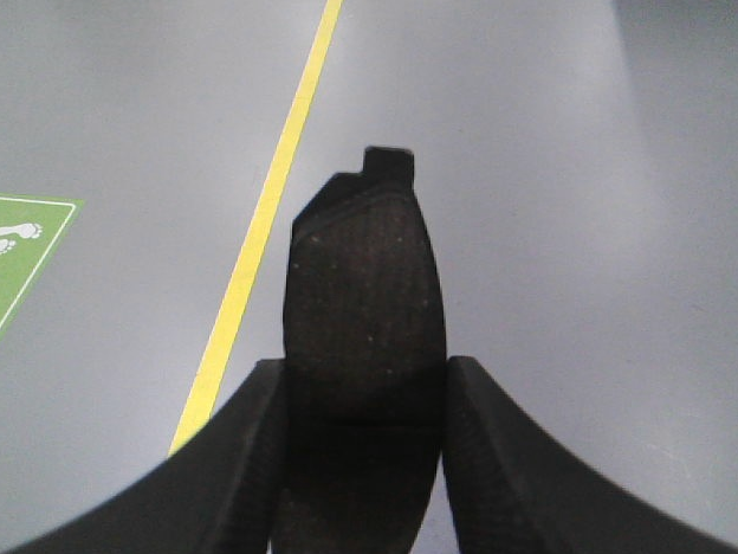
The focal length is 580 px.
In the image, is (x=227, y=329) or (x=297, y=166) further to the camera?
(x=297, y=166)

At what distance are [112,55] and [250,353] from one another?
4.340 ft

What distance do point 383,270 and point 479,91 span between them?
1.781 m

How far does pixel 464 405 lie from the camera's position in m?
0.105

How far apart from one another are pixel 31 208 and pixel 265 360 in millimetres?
1633

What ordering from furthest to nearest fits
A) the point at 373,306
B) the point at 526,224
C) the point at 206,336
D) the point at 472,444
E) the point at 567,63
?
the point at 567,63
the point at 526,224
the point at 206,336
the point at 373,306
the point at 472,444

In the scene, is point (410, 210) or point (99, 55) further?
point (99, 55)

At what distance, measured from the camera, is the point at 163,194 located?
1.522 m

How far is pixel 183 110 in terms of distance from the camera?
1748mm

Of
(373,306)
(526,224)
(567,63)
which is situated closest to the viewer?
(373,306)

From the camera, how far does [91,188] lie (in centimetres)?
154.5

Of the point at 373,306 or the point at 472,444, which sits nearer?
the point at 472,444

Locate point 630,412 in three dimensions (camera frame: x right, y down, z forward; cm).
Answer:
(50.4, 26.0, 114.1)

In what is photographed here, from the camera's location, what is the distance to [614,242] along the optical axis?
1402 mm

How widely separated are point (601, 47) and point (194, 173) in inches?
53.78

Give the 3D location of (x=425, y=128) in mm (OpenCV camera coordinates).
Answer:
(162, -431, 1672)

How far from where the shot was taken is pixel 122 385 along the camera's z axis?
1.185 m

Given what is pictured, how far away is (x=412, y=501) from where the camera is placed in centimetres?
12.3

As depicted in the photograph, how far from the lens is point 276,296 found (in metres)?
1.309

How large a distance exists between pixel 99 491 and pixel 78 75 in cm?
141.6

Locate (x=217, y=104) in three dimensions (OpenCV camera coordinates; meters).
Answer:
(-0.464, -0.526, 1.759)

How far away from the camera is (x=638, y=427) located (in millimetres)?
1123

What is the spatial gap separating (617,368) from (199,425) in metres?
0.836
